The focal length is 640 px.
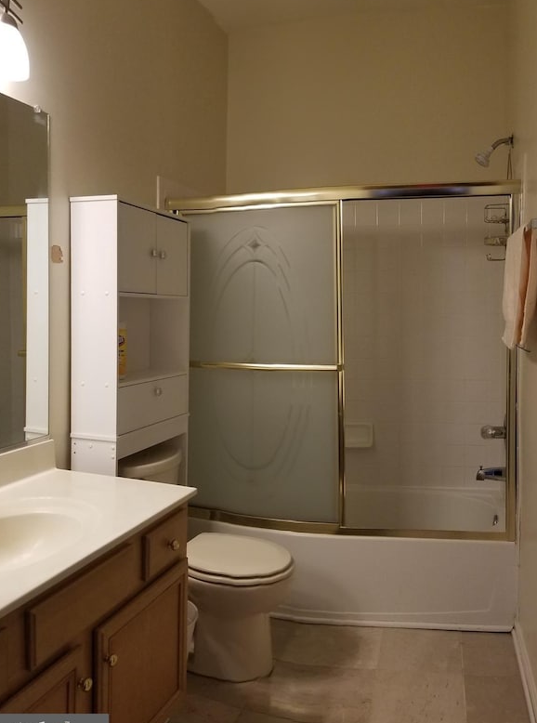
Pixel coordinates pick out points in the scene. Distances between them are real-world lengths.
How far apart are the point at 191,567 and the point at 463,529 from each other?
179cm

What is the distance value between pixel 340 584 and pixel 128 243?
65.4 inches

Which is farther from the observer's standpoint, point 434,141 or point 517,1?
point 434,141

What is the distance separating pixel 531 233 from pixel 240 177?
1.98 metres

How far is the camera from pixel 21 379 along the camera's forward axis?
6.56 ft

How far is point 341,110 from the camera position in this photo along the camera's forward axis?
343cm

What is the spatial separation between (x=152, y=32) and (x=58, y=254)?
1.23 metres

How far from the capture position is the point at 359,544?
107 inches

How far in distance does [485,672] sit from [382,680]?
1.28 ft

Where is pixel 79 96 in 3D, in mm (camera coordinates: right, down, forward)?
(-654, -918, 2221)

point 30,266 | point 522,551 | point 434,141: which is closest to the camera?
point 30,266

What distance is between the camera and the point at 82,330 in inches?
86.2

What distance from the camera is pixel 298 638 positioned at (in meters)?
2.61

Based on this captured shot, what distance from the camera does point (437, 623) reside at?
2696 millimetres

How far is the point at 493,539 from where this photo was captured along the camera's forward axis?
2655mm

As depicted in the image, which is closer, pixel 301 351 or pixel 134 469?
pixel 134 469

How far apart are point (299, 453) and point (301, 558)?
450 millimetres

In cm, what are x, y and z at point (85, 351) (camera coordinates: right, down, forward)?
(-62, -3, 219)

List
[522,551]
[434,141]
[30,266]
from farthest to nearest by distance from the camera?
1. [434,141]
2. [522,551]
3. [30,266]

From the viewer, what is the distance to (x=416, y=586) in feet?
8.86

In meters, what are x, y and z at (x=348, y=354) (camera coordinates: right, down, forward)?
(0.46, -0.04, 3.66)

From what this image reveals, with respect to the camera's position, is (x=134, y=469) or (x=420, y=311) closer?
(x=134, y=469)

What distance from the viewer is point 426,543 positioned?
2.68 m
